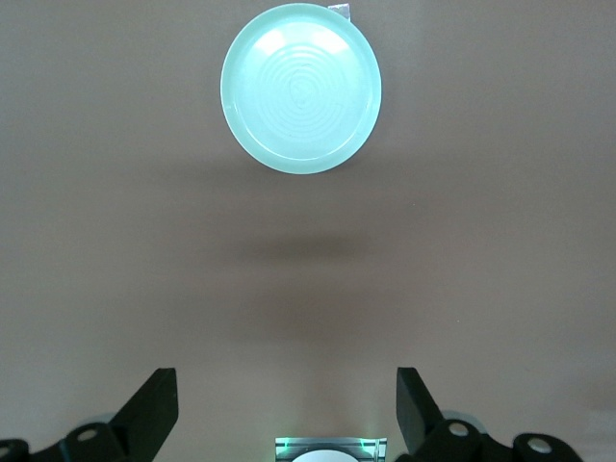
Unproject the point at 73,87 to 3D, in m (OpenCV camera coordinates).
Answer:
(-0.279, -0.174, 0.435)

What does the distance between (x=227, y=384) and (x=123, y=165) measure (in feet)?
1.20

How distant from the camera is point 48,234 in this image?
500 mm

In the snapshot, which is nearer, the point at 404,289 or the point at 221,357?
the point at 404,289

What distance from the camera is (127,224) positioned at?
1.628 feet

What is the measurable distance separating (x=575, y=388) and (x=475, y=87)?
1.684ft

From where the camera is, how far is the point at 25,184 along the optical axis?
475mm

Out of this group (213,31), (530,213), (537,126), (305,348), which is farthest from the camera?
(305,348)

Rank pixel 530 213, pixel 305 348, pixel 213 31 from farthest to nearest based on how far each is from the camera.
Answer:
pixel 305 348 > pixel 530 213 > pixel 213 31

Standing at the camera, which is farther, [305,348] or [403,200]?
[305,348]

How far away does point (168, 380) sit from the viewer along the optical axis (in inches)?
5.64

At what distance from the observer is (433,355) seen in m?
0.58

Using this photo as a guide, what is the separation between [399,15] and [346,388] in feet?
1.73

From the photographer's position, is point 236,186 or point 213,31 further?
point 236,186

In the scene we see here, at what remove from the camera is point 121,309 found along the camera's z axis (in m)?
0.54

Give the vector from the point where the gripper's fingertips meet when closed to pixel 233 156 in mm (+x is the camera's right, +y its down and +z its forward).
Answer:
(-87, -161, 302)

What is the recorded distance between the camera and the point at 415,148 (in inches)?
18.28

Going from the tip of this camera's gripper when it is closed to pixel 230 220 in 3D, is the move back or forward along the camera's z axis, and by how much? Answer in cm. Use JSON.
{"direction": "forward", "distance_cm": 33.2}

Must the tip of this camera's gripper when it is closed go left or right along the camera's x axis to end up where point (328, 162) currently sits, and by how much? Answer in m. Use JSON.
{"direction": "right", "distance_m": 0.032}

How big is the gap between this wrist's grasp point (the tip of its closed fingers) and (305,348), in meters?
0.42

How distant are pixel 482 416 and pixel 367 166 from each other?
473mm

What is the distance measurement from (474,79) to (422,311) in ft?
1.04

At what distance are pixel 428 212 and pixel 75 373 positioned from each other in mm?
591

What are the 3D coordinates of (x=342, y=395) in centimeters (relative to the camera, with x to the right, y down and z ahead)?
(5.0, 26.0, 60.3)

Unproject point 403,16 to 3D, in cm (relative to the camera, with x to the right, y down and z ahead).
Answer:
(10.3, -24.4, 41.3)

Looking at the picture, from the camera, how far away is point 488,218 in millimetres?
498

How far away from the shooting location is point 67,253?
0.51 meters
